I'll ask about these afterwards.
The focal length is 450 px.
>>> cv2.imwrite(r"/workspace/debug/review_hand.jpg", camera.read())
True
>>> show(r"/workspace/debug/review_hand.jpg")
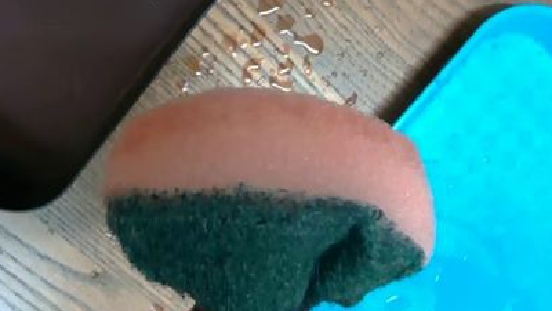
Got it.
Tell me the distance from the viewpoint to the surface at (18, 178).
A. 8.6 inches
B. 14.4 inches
A.
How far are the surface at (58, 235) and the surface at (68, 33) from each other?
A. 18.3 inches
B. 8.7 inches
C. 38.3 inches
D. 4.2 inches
D.
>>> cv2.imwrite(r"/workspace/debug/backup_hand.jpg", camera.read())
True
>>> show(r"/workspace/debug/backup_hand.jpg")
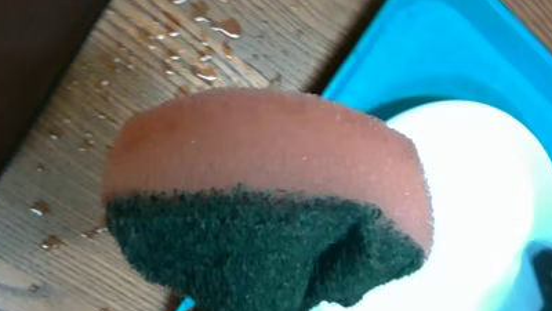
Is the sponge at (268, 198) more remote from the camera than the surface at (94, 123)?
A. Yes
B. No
B.
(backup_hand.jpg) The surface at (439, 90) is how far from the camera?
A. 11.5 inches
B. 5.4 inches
A.
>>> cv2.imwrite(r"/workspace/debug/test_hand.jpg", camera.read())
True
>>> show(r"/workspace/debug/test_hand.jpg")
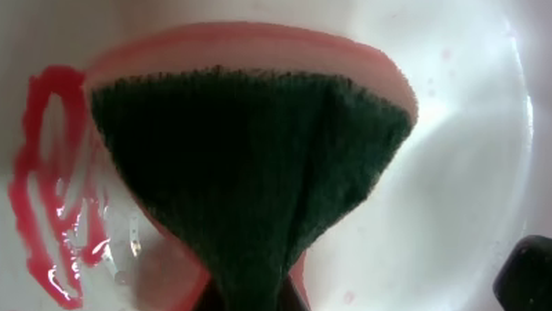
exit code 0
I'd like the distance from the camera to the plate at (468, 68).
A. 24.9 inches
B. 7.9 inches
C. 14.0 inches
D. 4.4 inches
D.
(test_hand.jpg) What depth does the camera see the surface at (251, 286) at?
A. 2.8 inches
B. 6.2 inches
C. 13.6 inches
A.
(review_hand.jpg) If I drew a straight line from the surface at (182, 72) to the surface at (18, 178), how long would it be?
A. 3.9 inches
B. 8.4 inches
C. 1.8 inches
A.
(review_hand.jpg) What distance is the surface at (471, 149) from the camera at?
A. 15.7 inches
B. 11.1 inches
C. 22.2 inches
B.
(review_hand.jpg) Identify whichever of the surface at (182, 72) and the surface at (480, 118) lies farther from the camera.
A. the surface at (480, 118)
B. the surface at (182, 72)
A.
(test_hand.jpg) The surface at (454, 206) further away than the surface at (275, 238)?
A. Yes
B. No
A.
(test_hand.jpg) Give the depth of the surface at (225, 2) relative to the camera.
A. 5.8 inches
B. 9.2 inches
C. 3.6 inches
C.
